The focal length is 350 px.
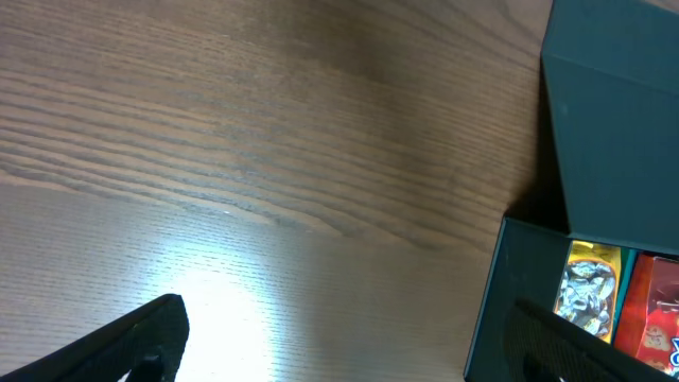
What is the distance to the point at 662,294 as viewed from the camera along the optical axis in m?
0.309

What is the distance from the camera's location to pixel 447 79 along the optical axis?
31.8 centimetres

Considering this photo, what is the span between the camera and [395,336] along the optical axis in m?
0.344

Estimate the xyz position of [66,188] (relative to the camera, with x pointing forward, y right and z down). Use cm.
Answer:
(26.5, -21.4, -0.3)

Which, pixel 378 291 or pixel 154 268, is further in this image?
pixel 378 291

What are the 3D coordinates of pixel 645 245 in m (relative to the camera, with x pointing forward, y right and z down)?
(0.284, 0.253, 0.045)

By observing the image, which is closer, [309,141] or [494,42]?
[309,141]

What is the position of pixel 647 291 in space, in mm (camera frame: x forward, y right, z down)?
(316, 283, 92)

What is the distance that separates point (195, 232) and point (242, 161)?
2.82 inches

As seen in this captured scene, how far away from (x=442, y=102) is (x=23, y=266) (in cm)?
37.4

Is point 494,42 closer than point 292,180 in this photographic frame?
No

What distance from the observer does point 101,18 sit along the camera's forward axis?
254mm

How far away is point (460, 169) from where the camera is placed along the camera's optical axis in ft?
1.094

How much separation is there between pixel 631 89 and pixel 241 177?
0.404 meters

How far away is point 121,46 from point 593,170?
0.401 m

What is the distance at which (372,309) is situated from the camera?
0.334 metres

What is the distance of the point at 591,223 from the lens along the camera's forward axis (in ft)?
0.905

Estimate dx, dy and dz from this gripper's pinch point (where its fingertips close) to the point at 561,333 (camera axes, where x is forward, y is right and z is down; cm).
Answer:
(-2.5, 4.6, -0.5)

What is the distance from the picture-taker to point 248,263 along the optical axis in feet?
0.993

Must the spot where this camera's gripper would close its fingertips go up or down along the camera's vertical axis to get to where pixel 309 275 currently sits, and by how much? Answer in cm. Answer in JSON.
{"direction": "down", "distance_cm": 4.3}

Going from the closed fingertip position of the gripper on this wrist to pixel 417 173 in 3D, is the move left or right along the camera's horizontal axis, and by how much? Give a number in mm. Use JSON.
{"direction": "right", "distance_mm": 72}

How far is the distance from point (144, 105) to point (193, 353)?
0.216 m

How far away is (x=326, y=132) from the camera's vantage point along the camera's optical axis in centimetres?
30.1

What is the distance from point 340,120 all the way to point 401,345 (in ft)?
0.756

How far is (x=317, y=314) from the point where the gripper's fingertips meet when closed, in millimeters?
243
